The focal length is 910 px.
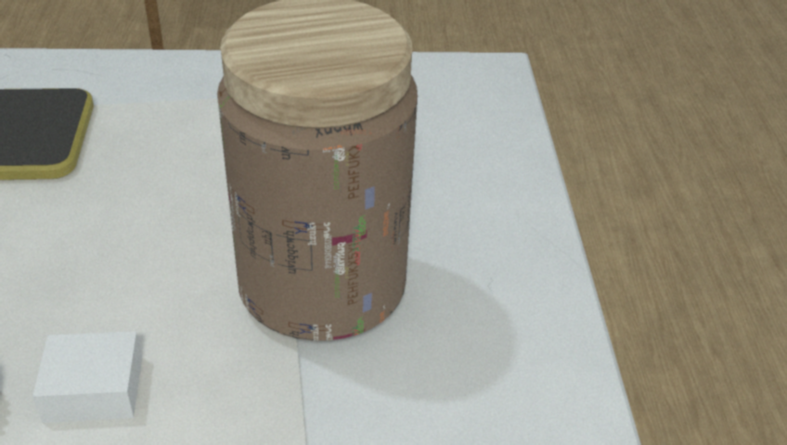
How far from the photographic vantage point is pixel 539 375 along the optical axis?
354 mm

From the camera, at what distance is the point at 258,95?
0.942ft

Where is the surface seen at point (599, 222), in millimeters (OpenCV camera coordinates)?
(416, -1, 1850)

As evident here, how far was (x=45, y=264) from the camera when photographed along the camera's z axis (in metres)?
0.387

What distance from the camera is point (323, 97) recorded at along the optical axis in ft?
0.926

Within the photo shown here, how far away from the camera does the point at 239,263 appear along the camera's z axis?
35.0 centimetres

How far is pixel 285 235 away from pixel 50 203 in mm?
155

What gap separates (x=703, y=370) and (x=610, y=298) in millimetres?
212

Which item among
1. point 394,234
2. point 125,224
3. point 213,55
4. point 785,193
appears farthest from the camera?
point 785,193

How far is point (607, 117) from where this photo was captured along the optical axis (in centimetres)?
213.2

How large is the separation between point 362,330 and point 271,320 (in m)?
0.035

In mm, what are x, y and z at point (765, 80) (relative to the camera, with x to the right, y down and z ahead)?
(928, -356, 2279)

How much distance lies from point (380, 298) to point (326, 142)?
82 millimetres

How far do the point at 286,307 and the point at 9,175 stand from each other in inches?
6.66

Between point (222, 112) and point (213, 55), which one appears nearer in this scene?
point (222, 112)

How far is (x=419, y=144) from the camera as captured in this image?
1.525ft

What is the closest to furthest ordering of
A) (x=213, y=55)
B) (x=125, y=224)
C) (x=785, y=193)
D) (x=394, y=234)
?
(x=394, y=234), (x=125, y=224), (x=213, y=55), (x=785, y=193)

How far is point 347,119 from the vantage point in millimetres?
290

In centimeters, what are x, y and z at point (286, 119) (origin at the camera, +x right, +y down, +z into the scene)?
(-3.4, -3.3, 28.9)

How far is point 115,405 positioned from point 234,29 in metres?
0.139

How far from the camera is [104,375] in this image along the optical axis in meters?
0.325

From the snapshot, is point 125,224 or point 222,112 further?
point 125,224
